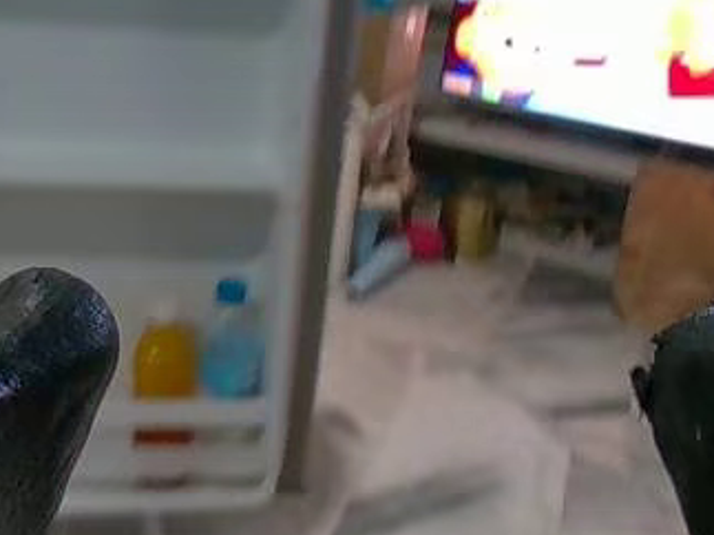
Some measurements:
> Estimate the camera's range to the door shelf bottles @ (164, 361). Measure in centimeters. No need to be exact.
84cm.
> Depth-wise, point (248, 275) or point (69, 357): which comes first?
Point (69, 357).
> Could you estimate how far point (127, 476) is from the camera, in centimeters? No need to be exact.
86cm.
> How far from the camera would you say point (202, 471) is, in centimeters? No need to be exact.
86cm.
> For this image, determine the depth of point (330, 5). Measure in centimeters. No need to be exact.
72cm.
